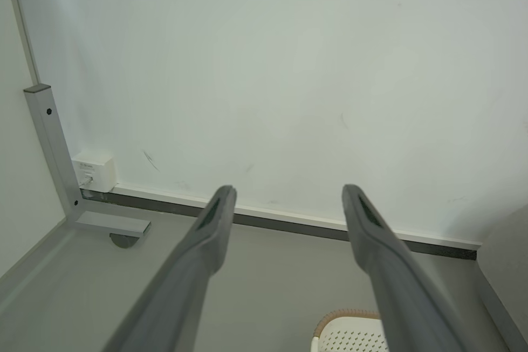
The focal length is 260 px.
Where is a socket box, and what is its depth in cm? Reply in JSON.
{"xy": [94, 171], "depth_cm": 66.3}
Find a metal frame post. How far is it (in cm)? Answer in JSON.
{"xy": [46, 138], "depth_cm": 49.0}
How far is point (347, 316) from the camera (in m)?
0.437
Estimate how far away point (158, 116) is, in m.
0.627
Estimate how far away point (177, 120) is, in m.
0.630
